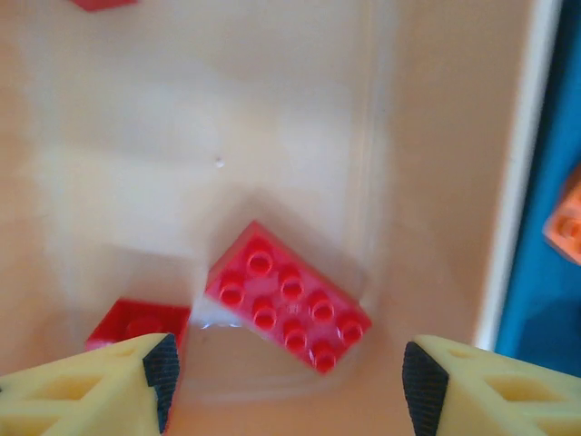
[INFO] red brick position in the image: (289, 298)
[INFO] light orange tub pixel: (182, 136)
[INFO] lens-to-spot at pixel (358, 173) distance: 14.7 cm
[INFO] the spot at pixel (429, 104) observed depth: 11.3 cm
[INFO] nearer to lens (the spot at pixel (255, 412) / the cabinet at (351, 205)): Not in view
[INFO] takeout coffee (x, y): No takeout coffee in view
